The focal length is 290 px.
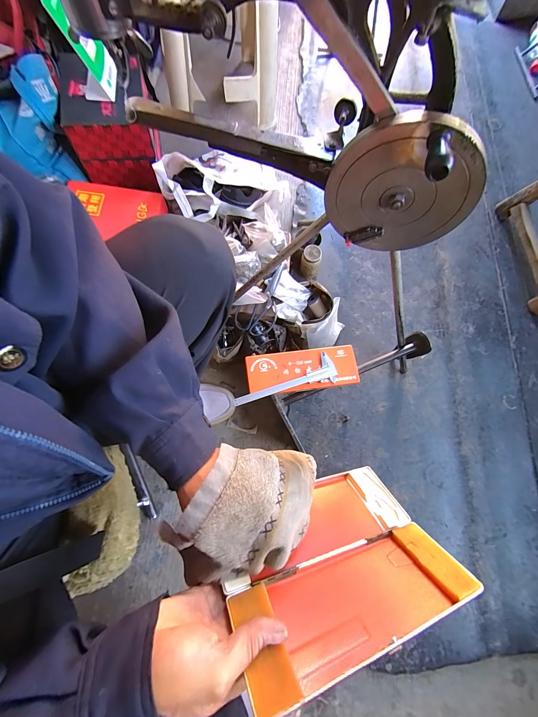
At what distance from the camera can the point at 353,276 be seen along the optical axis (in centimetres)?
80.8

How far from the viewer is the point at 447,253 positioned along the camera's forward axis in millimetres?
833

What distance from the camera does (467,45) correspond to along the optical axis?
1.000m

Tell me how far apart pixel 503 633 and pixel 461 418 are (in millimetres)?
452

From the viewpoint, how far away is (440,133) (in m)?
0.269

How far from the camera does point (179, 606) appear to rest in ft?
0.825

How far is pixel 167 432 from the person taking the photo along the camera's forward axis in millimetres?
279

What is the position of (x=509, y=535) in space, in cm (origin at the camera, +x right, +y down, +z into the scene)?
(55.8, 41.0, 66.7)

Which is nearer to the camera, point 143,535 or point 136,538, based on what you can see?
point 136,538

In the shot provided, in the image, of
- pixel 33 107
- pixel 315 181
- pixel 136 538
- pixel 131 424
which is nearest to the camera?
pixel 131 424

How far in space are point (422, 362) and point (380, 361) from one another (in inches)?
7.59

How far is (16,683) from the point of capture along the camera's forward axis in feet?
0.640

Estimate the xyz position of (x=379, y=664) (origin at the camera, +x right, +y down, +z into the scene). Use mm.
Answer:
(231, 642, 603)

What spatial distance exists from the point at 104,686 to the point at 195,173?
0.913 m

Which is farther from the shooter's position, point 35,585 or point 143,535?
point 143,535

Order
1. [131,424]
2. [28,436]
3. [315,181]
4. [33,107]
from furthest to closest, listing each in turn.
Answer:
[33,107] > [315,181] > [131,424] > [28,436]

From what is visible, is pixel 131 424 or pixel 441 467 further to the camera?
pixel 441 467

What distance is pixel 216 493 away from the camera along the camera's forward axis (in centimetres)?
27.0

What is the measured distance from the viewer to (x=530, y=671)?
0.602 m

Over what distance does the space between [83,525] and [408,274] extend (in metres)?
0.903

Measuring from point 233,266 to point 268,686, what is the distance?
39.4 cm

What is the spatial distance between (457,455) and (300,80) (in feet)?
4.429

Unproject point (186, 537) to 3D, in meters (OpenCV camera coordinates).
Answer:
(-0.075, 0.164, 0.263)
